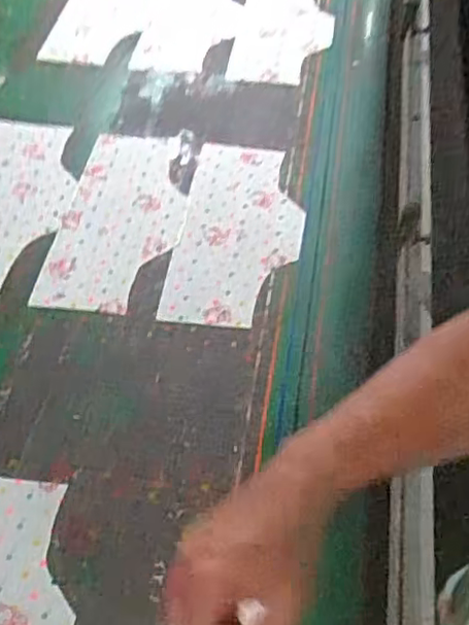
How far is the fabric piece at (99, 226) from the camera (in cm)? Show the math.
Opposite edges: (159, 139), (84, 311)
Actual span ≈ 23.8 cm
Span in the image = sqrt((159 - 84)^2 + (311 - 139)^2) = 188 px
Focal length ≈ 650 px
Distance = focal length * actual span / span in the image = 650 * 23.8 / 188 = 82.3 cm
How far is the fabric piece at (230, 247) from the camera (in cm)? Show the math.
Opposite edges: (261, 149), (216, 327)
Actual span ≈ 23.1 cm
Span in the image = sqrt((261 - 216)^2 + (327 - 149)^2) = 184 px
Distance = focal length * actual span / span in the image = 650 * 23.1 / 184 = 81.6 cm
